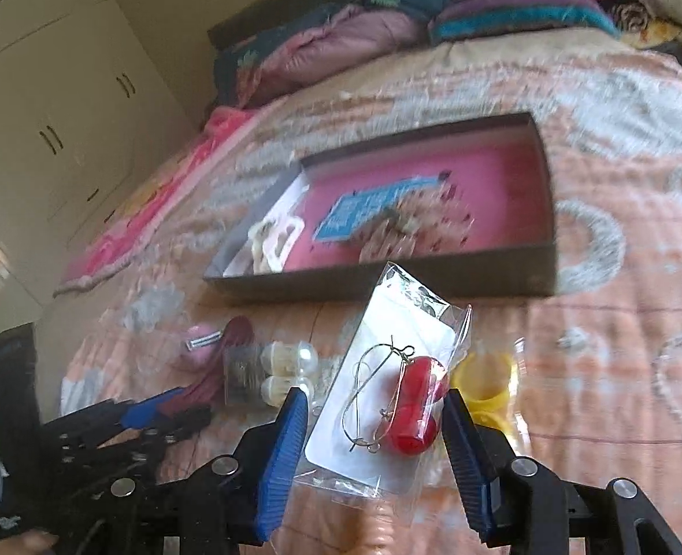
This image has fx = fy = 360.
| the point at (146,154)/the point at (634,390) closer to camera | point at (634,390) |
| the point at (407,320)/the point at (202,421) closer to camera | point at (407,320) |
| the point at (610,443)/the point at (352,128) closer to camera | point at (610,443) |
| the point at (640,410) distance from lens (m) | 0.119 |
| the point at (146,154) / the point at (634,390) distance (m) | 2.967 |
| direct distance the point at (407,320)–the point at (202,421) (m) | 0.162 |
| straight-line distance the point at (640,410) to the point at (610,443) (m) | 0.024 |
